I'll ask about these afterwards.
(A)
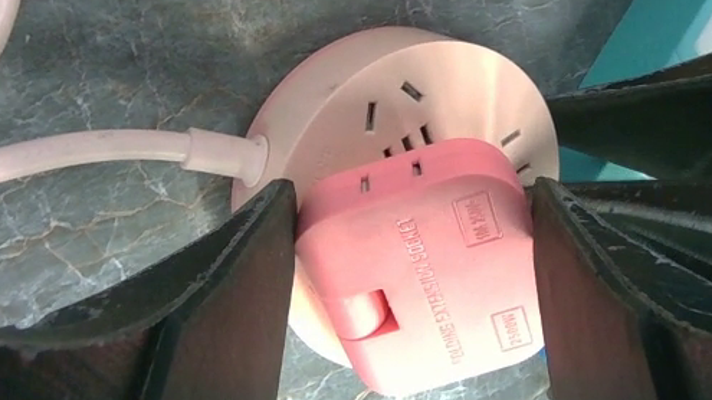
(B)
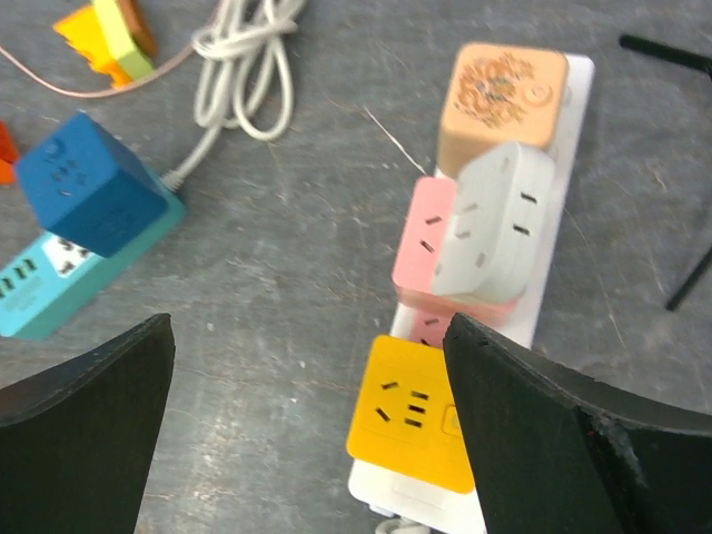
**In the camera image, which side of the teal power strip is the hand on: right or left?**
right

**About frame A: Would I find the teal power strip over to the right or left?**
right

